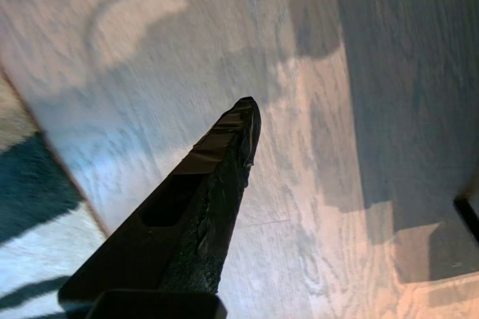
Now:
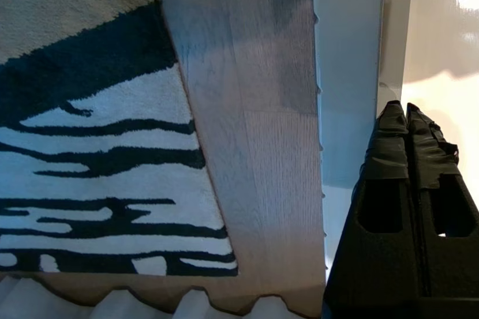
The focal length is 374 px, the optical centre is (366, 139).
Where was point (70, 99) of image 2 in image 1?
out of view
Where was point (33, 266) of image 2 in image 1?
out of view
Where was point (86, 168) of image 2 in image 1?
out of view
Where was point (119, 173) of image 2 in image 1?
out of view
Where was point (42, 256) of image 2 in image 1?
out of view
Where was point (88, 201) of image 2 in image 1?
out of view
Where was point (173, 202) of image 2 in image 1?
out of view
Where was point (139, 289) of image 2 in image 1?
out of view
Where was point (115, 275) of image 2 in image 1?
out of view
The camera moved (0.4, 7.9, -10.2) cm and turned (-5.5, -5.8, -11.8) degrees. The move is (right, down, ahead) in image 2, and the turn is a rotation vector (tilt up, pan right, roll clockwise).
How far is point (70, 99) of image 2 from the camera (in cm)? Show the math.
Same point in image 1: out of view, so can't triangulate
Depth ≈ 57.7 cm
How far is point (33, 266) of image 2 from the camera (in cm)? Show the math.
Same point in image 1: out of view, so can't triangulate
Depth ≈ 81.2 cm
